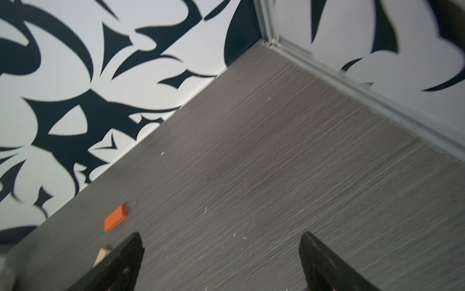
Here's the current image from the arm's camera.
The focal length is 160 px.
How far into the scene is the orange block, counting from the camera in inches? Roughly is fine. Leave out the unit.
16
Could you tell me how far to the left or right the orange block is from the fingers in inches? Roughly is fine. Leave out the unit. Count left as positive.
11
